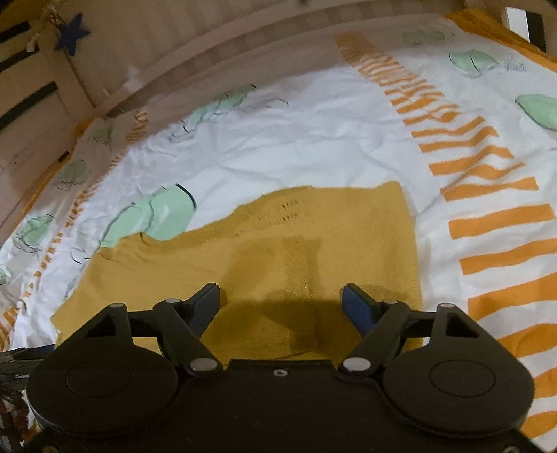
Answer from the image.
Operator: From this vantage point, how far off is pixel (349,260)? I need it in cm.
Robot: about 16 cm
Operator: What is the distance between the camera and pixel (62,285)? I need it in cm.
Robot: about 31 cm
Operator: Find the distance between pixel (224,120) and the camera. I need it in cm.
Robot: about 47 cm
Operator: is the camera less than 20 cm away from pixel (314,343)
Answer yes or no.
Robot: yes
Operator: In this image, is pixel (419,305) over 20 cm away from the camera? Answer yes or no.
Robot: no
